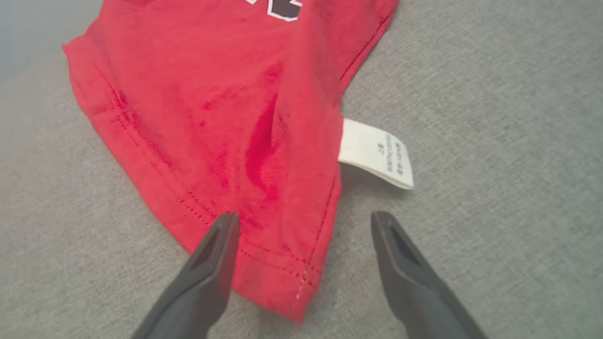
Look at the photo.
Input: Tell me how far into the scene the spot at (517, 284) sits, measured from the camera.
Output: 10.1 centimetres
Input: what is distance between the spot at (437, 206) and the spot at (96, 309)
Output: 13.7 centimetres
Input: Find the difference in distance from the camera, the spot at (103, 229) versus the spot at (437, 206).
Output: 2.4 centimetres
Input: please estimate depth for the spot at (130, 271)
Output: 13.1 centimetres
